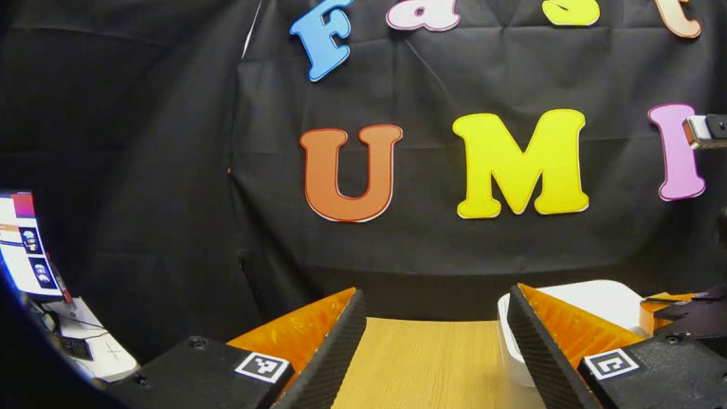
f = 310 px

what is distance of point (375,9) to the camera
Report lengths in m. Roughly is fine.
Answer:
The depth at point (375,9) is 0.74 metres.
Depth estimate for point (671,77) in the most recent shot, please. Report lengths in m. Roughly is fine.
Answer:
The depth of point (671,77) in the most recent shot is 0.41 metres.
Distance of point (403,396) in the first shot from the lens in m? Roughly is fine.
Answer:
The z-distance from the camera to point (403,396) in the first shot is 0.46 metres.
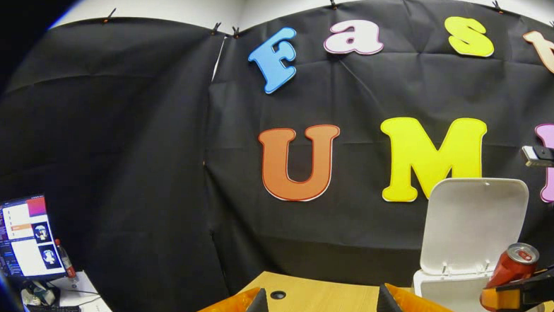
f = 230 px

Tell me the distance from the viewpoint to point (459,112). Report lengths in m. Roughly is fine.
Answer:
In camera coordinates, point (459,112) has a depth of 0.52 metres.
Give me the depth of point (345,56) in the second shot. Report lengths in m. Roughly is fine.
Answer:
Point (345,56) in the second shot sits 0.72 metres from the camera.
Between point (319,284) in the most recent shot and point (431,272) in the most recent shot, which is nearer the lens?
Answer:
Depth-wise, of point (431,272) in the most recent shot and point (319,284) in the most recent shot, the nearer is point (431,272) in the most recent shot.
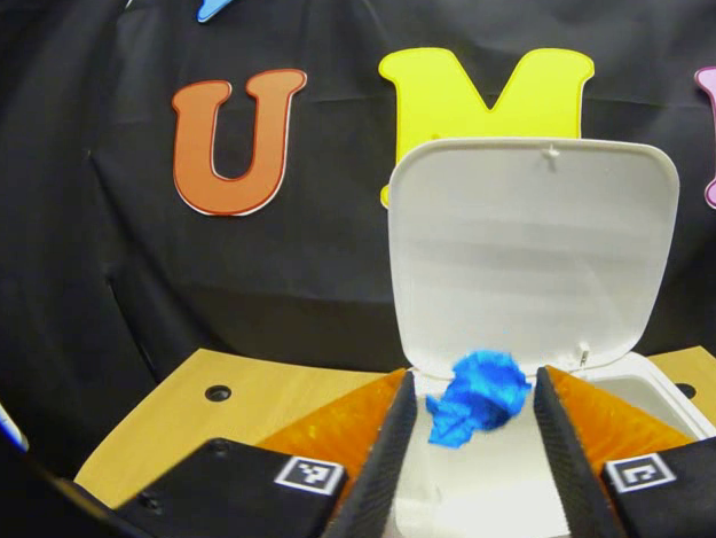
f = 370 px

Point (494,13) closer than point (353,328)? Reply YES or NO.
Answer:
YES
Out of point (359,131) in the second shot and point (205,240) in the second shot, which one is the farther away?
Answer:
In terms of distance to the camera, between point (359,131) in the second shot and point (205,240) in the second shot the larger belongs to point (205,240) in the second shot.
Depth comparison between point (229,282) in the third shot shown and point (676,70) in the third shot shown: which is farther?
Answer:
Comparing point (676,70) in the third shot shown and point (229,282) in the third shot shown, the more distant object is point (229,282) in the third shot shown.
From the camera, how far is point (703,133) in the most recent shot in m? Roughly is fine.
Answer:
The distance between the camera and point (703,133) in the most recent shot comes out to 0.36 metres.
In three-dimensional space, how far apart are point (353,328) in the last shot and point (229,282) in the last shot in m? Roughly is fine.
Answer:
The distance separating point (353,328) in the last shot and point (229,282) in the last shot is roughly 0.26 metres.
